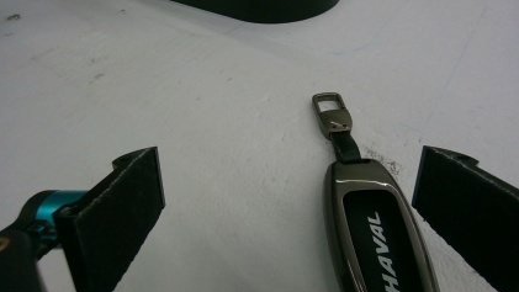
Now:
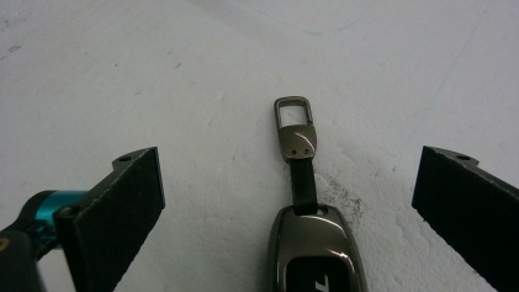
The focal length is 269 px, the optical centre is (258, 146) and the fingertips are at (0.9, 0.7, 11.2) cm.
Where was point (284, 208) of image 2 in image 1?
[332, 162]
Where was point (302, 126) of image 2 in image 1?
[338, 110]
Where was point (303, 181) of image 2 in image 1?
[345, 144]
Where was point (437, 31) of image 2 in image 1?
[436, 46]
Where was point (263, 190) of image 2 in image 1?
[310, 159]
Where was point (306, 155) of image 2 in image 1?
[344, 129]
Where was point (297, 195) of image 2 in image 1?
[342, 152]
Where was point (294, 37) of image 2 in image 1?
[320, 56]
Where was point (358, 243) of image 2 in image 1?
[400, 187]
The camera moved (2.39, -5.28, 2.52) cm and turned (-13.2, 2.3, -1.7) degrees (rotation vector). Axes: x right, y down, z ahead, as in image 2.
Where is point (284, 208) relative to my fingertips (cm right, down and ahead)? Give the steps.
Match in image 1: (332, 162)
Lens distortion: small
Corrected for the turn = (332, 162) rotated by (13.2, -2.3, 1.7) degrees = (322, 102)
Shift in y = 102 - 208 = -106 px
Pixels from centre = 102 - 146 = -44 px
Depth = (focal length * move down - pixels from centre * move ahead) / shift = (269 * (-5.28) - (-44) * 2.52) / (-106) = (-1420.32 - (-110.88)) / (-106) = -1309.44 / (-106) = 12.4 cm
Right of the camera = (x - centre x) * depth / focal length = (284 - 258) * 12.4 / 269 = 1.2 cm
Down from the camera = (y - centre y) * depth / focal length = (208 - 146) * 12.4 / 269 = 2.9 cm
Offset = (right, down, depth) - fingertips = (1.2, 2.9, 12.4) - (0.9, 0.7, 11.2) = (0.3, 2.2, 1.2) cm
If I closed now, would that point be between the fingertips? no
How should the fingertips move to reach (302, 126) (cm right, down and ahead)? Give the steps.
Match in image 1: (338, 110)
Lens distortion: small
Corrected for the turn = (338, 110) rotated by (13.2, -2.3, 1.7) degrees = (333, 47)
Shift in y = 47 - 126 = -79 px
Pixels from centre = 47 - 146 = -99 px
Depth = (focal length * move down - pixels from centre * move ahead) / shift = (269 * (-5.28) - (-99) * 2.52) / (-79) = (-1420.32 - (-249.48)) / (-79) = -1170.84 / (-79) = 14.8 cm
Right of the camera = (x - centre x) * depth / focal length = (302 - 258) * 14.8 / 269 = 2.4 cm
Down from the camera = (y - centre y) * depth / focal length = (126 - 146) * 14.8 / 269 = -1.1 cm
Offset = (right, down, depth) - fingertips = (2.4, -1.1, 14.8) - (0.9, 0.7, 11.2) = (1.5, -1.8, 3.6) cm
If I closed now, would that point be between the fingertips? no
